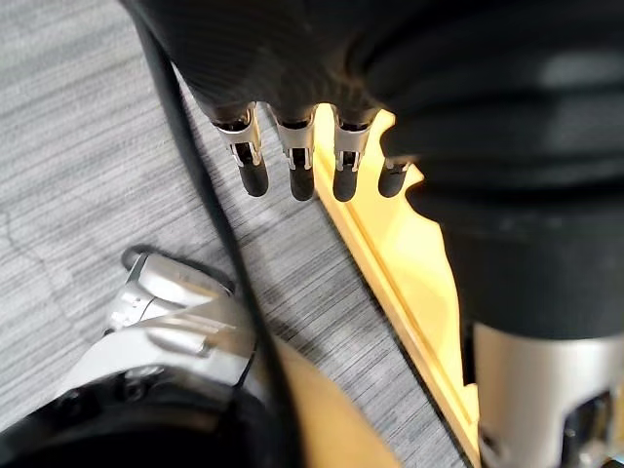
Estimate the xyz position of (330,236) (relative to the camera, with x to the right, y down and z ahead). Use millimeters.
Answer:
(16, -13, 607)

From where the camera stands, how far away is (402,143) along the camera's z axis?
0.224ft

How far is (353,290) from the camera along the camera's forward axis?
0.619m

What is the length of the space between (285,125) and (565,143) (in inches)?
3.67

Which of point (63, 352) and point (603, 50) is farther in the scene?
point (63, 352)

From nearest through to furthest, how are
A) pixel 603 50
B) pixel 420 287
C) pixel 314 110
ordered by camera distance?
1. pixel 603 50
2. pixel 314 110
3. pixel 420 287

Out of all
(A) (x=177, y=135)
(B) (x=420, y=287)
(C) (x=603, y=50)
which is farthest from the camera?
(A) (x=177, y=135)

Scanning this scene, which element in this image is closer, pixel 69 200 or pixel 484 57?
pixel 484 57

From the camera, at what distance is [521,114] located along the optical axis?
4.7 centimetres

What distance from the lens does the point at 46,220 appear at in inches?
18.54

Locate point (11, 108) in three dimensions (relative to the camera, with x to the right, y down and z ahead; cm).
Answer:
(-50.7, -21.8, 47.0)

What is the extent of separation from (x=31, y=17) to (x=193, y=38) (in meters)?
0.719

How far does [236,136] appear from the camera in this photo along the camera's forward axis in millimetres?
123

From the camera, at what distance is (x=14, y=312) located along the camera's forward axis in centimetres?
44.9

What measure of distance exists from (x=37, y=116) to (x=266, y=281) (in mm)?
468

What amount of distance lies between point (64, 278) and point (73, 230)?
78 millimetres

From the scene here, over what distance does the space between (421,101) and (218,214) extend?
21.21 inches

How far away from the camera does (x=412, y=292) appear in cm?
42.8

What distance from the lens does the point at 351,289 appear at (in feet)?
2.027

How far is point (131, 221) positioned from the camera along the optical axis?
1.674 feet

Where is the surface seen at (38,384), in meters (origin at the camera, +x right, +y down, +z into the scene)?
(-0.444, 0.221, 0.454)

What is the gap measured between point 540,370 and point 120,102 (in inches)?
26.16

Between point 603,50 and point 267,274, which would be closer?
point 603,50
